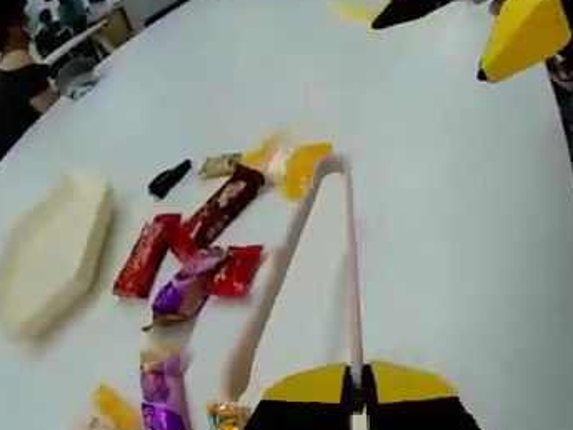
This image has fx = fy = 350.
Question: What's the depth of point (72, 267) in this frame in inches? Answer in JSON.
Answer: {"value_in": 12.2}

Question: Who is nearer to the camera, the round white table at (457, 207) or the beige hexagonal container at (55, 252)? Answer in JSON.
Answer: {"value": "round white table"}

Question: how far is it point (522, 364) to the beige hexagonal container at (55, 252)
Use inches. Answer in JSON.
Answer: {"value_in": 17.0}

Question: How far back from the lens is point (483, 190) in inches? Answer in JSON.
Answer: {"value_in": 8.7}

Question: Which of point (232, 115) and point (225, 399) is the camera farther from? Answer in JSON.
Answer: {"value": "point (232, 115)"}

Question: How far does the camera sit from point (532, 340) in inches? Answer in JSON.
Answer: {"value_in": 5.8}

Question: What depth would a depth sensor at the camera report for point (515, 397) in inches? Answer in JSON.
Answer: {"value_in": 5.3}

